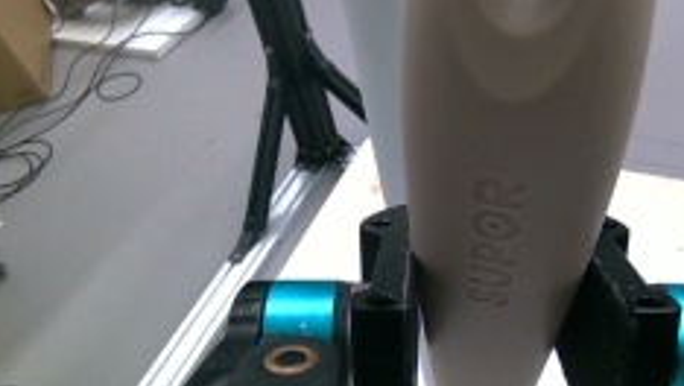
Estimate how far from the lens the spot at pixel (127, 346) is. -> It's roughly 1.37 metres from the lens.
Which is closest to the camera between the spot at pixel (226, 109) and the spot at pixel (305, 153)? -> It's the spot at pixel (305, 153).
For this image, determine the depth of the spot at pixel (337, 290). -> Depth: 0.09 metres.
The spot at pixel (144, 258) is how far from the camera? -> Maybe 1.54 metres.
